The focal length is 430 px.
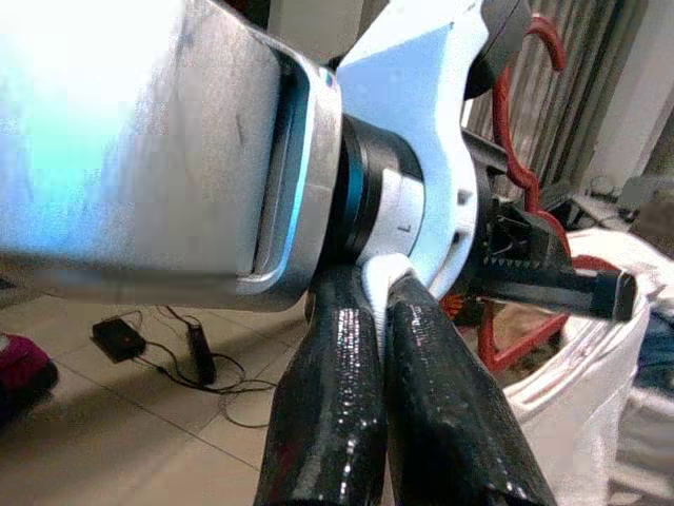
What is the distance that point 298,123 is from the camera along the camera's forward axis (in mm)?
79

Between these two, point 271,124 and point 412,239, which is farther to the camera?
point 412,239

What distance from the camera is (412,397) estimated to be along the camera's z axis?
60mm

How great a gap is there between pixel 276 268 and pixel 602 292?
0.091m

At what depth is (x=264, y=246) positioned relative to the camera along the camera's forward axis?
3.29 inches

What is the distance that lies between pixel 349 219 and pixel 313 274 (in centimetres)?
1.5

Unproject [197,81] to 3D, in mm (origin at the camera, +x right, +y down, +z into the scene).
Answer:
(-22, -26, 67)

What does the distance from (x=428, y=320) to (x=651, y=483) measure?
1.929 feet

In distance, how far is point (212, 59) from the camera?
0.223ft

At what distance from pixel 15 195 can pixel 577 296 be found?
0.432 feet

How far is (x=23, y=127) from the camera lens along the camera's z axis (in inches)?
2.50

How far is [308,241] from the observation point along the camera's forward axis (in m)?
0.084

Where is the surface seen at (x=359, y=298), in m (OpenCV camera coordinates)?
(0.004, 0.009, 0.076)

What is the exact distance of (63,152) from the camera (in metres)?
0.063

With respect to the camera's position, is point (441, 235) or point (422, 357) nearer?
point (422, 357)

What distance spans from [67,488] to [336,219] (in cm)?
110.5

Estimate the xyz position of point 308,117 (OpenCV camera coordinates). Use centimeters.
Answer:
(-0.5, -2.4, 7.8)

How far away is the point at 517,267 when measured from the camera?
0.429 feet

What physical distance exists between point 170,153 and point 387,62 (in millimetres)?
78

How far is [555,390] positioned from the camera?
1.059 feet
